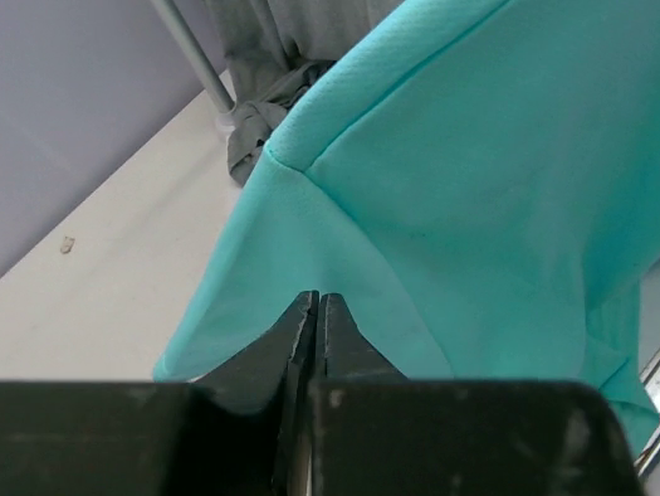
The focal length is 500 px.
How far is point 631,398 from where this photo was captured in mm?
366

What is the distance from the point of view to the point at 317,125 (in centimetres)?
12.9

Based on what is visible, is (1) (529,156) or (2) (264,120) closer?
(1) (529,156)

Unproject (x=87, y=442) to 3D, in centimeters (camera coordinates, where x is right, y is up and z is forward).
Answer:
(-1.6, -1.3, 3.3)

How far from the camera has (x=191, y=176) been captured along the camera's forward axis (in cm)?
69.7

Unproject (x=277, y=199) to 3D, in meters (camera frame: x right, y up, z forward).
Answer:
(-0.015, 0.013, 0.138)

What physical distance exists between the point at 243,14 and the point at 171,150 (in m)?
0.221

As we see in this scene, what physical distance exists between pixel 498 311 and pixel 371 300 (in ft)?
0.288

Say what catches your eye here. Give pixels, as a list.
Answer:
- cloth (511, 166)

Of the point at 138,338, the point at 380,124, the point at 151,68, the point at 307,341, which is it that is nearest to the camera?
the point at 307,341

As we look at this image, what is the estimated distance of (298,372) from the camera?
0.088 metres

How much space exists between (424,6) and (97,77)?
68.8cm

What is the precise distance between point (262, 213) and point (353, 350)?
2.29 inches

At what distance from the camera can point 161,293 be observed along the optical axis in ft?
2.010

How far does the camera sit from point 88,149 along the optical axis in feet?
2.394

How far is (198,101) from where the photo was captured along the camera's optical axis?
0.776 m

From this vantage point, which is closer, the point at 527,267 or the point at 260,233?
the point at 260,233

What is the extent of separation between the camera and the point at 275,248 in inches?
5.90
